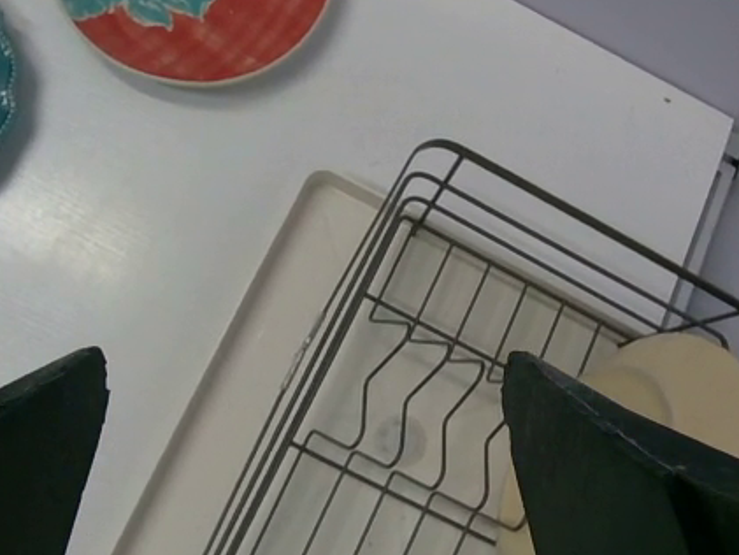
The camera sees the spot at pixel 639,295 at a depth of 54 centimetres.
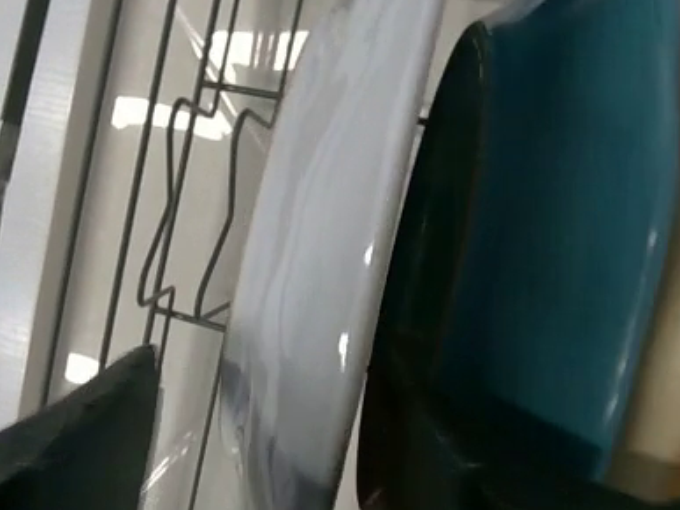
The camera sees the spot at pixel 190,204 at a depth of 35 centimetres.
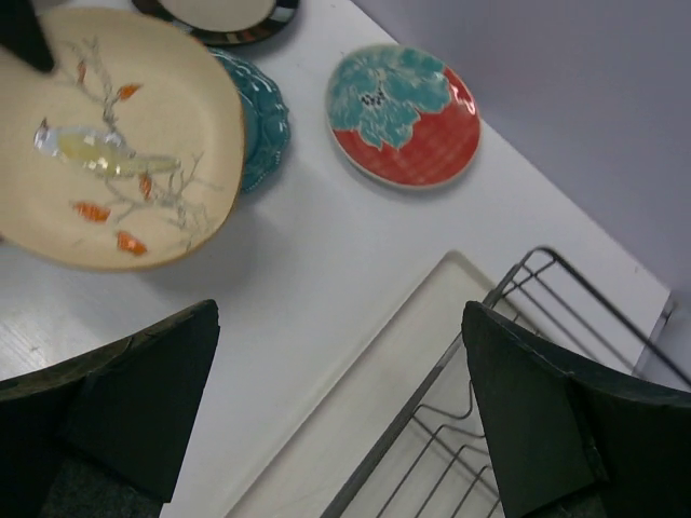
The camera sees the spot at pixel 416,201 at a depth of 55 centimetres.
